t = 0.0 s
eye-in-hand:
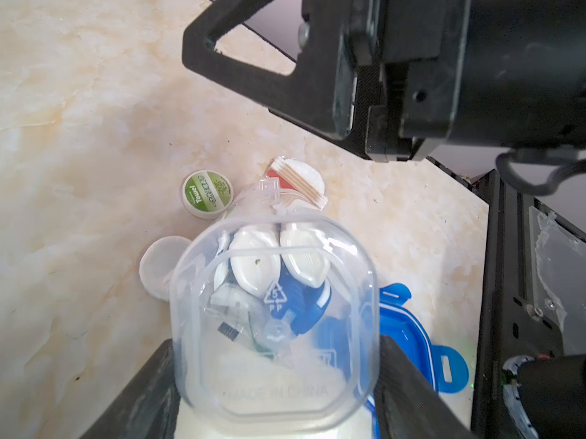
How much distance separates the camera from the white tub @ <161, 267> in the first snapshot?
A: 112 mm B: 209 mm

B

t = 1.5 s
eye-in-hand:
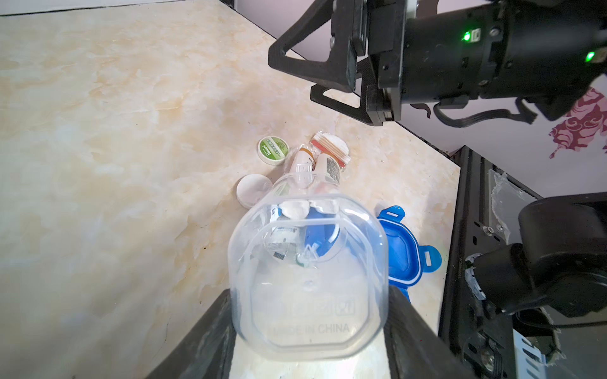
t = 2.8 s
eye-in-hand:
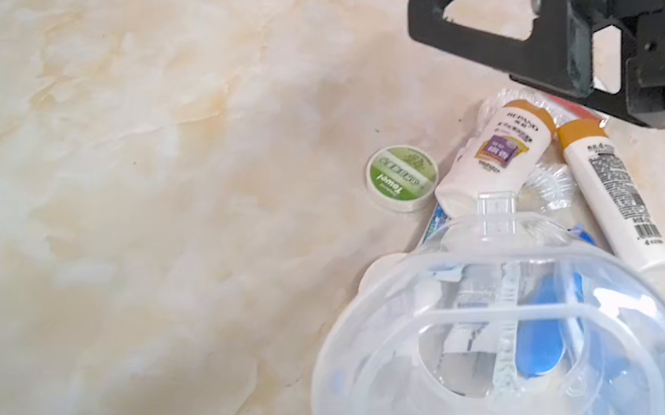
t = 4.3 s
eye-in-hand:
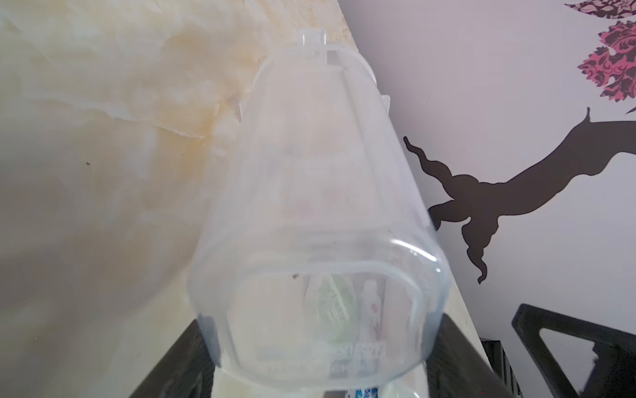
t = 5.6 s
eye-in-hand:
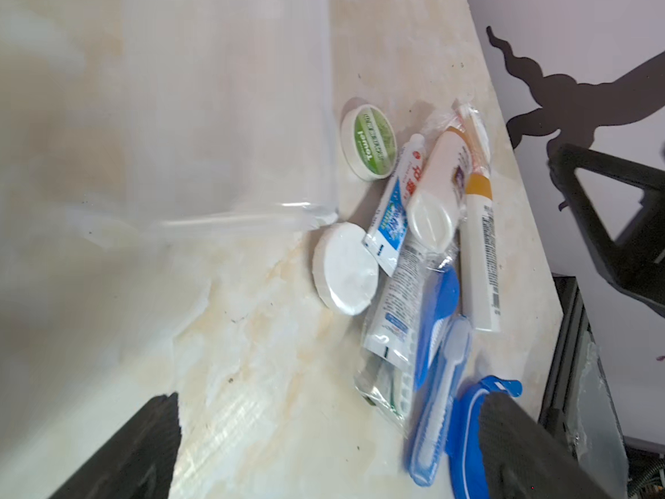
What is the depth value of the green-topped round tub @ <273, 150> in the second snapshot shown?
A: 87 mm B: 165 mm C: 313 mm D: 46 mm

C

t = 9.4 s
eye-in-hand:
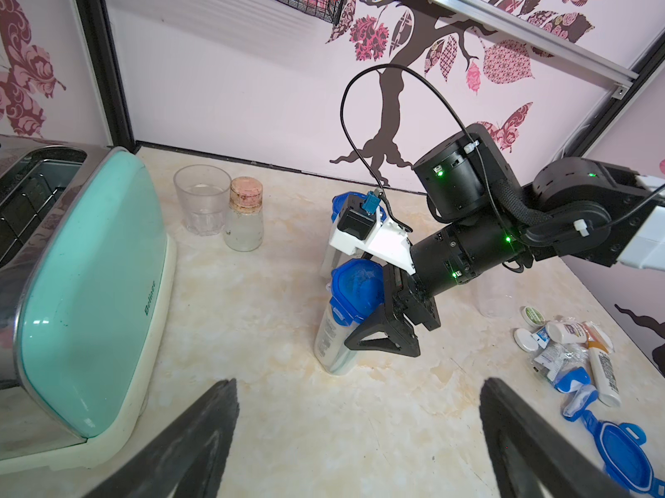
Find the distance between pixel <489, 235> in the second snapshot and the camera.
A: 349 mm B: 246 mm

A

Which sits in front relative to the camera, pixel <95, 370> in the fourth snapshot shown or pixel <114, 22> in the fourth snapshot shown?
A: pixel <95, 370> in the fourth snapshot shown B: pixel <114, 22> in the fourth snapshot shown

A

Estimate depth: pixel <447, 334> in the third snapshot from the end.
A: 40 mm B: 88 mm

B

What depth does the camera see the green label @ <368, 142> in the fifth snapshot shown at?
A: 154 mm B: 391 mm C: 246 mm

C

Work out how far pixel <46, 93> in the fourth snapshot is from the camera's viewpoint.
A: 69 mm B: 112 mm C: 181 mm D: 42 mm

B

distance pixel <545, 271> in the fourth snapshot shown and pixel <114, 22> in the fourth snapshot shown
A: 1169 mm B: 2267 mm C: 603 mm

C

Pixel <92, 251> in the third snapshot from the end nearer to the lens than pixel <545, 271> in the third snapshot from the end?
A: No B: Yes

B

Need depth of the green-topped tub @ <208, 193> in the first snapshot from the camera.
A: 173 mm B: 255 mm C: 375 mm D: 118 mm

B

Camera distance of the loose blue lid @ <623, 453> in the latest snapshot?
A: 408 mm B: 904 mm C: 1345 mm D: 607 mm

A

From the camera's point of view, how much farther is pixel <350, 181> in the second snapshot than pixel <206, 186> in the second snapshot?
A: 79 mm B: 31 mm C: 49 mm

A

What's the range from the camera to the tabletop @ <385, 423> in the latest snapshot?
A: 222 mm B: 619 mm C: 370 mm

C

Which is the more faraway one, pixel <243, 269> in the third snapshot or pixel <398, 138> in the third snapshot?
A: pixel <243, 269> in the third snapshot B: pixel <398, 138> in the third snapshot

B

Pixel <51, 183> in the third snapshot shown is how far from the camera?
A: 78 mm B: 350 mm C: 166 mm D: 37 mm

B

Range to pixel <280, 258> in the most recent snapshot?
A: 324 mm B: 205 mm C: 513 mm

C

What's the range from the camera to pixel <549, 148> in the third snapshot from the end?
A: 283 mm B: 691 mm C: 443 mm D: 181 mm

C

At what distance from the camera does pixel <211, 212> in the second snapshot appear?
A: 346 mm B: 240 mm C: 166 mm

B

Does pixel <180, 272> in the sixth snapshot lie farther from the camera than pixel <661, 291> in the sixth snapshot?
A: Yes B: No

B

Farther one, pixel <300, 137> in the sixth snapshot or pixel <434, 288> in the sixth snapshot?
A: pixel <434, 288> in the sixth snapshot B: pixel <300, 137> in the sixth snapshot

B

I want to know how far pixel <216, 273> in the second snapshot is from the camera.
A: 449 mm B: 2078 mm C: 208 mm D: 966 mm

C

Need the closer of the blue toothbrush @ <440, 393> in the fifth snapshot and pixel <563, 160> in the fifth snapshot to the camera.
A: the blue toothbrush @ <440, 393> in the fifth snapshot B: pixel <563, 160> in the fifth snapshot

B

